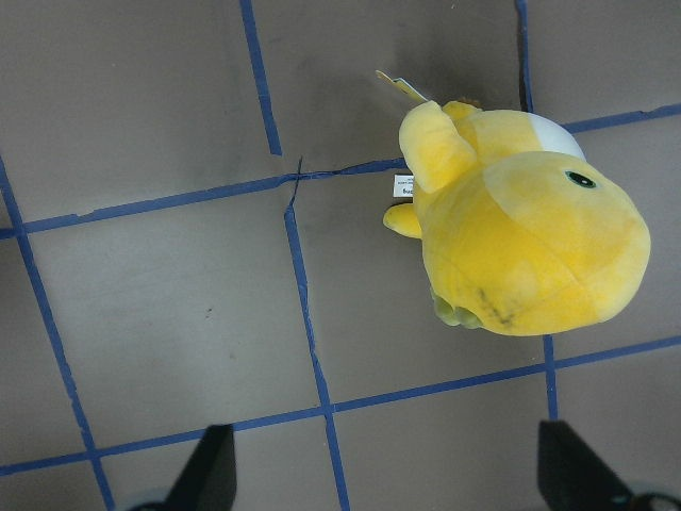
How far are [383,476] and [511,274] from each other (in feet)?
1.142

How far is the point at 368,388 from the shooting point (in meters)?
0.503

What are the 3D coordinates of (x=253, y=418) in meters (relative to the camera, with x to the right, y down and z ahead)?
(-0.090, 0.165, 0.503)

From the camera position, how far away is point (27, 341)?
0.471 m

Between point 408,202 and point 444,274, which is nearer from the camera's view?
point 444,274

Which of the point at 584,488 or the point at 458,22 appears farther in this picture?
the point at 458,22

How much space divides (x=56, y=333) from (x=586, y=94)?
0.546 m

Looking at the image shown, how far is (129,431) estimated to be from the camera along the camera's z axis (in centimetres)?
49.7

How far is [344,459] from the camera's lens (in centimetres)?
51.9

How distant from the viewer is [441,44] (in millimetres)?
437

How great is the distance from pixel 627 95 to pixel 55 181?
0.528m

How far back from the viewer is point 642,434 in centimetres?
53.4

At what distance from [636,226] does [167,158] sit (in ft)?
1.212

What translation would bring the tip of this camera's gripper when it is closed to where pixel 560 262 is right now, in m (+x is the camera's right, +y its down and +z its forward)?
(0.101, -0.055, 0.096)

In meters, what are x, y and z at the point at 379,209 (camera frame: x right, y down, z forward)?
(0.035, -0.045, 0.465)

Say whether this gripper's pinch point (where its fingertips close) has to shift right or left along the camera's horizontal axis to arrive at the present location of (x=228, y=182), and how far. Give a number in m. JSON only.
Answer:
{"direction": "left", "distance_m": 0.116}

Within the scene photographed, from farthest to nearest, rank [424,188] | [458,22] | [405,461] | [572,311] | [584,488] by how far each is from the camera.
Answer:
[405,461] → [458,22] → [424,188] → [572,311] → [584,488]

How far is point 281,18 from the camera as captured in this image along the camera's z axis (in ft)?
1.393

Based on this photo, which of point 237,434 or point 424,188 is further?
point 237,434

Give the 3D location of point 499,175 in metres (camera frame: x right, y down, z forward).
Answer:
(0.090, -0.047, 0.281)

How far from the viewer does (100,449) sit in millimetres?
500

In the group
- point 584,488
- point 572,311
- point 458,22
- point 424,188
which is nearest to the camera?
point 584,488

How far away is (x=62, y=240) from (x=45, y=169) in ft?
0.211

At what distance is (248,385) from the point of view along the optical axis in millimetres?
495

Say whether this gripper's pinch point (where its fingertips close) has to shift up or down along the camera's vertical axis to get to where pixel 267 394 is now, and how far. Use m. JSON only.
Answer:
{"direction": "down", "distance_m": 0.081}

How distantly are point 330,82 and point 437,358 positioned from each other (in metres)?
0.286

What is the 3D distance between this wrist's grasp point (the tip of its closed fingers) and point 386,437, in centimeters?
38.0
